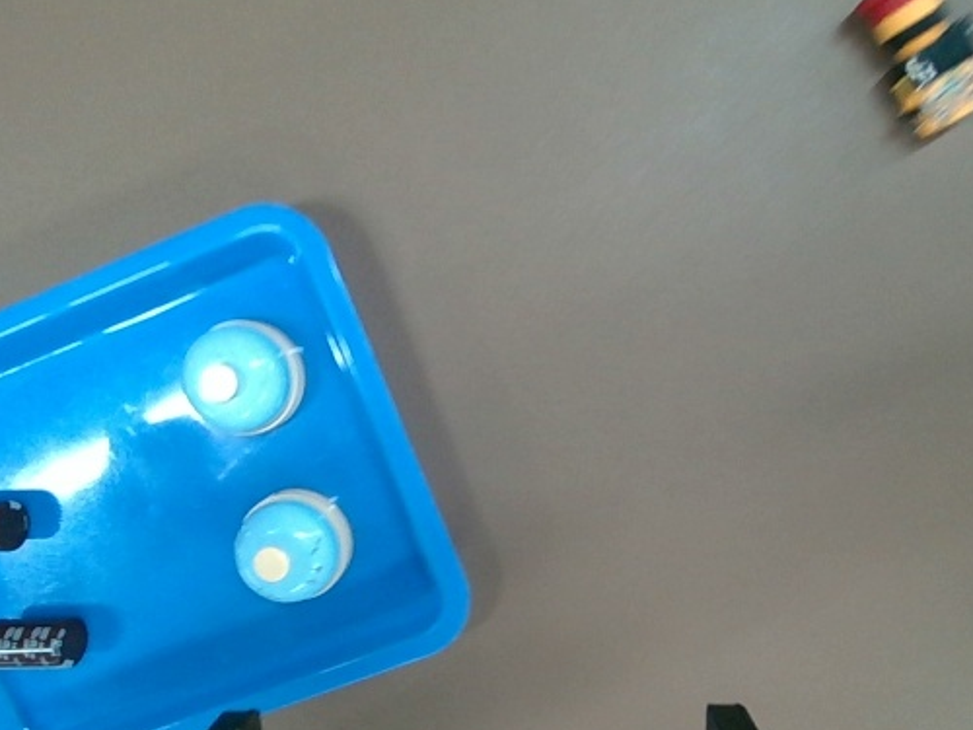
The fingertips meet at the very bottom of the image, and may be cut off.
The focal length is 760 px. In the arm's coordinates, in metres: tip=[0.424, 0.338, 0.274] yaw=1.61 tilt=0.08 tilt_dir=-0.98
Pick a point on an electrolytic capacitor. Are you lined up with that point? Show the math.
Electrolytic capacitor: pixel (16, 643)
Going straight down, the gripper lands at: (540, 475)
Offset right in the image ≈ -0.298 m
Offset up in the image ≈ -0.087 m
Image right, in the arm's axes = (cos(yaw), sin(yaw)) = (cos(1.61), sin(1.61)) = (-0.039, 0.999)
Image up, in the arm's axes = (-sin(yaw), cos(yaw)) = (-0.999, -0.039)
Move = offset right × image right + offset up × image up = -0.298 × (-0.039, 0.999) + (-0.087) × (-0.999, -0.039) = (0.099, -0.294) m
Goal = tip + move = (0.424, 0.338) + (0.099, -0.294) = (0.523, 0.044) m
Distance to move = √(0.099² + (-0.294)²) = 0.310 m
Lined up (within 0.02 m)? 0.310 ≥ 0.02, so no
